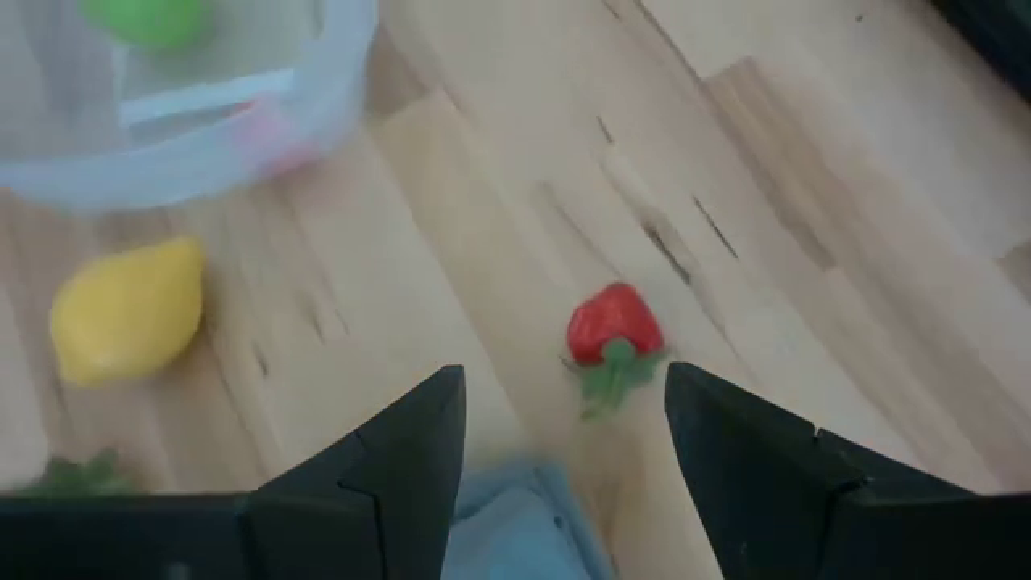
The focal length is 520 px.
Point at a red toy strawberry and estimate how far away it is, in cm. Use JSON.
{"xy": [614, 335], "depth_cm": 16.8}
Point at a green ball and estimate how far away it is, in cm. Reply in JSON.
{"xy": [158, 24], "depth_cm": 21.8}
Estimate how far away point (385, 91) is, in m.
0.233
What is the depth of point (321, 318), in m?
0.212
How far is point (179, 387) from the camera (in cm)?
21.1
